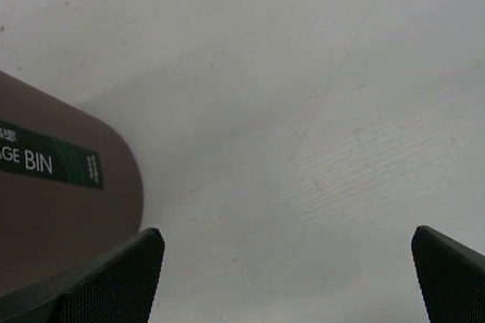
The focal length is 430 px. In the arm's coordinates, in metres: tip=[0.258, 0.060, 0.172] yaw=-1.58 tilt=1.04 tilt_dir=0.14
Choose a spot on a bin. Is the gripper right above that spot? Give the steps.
Bin: at (11, 206)
Where the gripper would land: (344, 235)
Error right in the image ≈ -0.145 m
Error up in the image ≈ 0.013 m
Image right, in the arm's axes = (cos(yaw), sin(yaw)) = (cos(-1.58), sin(-1.58)) = (-0.009, -1.000)
Image up, in the arm's axes = (-sin(yaw), cos(yaw)) = (1.000, -0.009)
Move = error right · image right + error up · image up = -0.145 · (-0.009, -1.000) + 0.013 · (1.000, -0.009) = (0.014, 0.145) m
Goal = tip + move = (0.258, 0.060) + (0.014, 0.145) = (0.272, 0.205) m
Length of the move = √(0.014² + 0.145²) = 0.146 m
Lined up (within 0.02 m)? 0.146 ≥ 0.02, so no
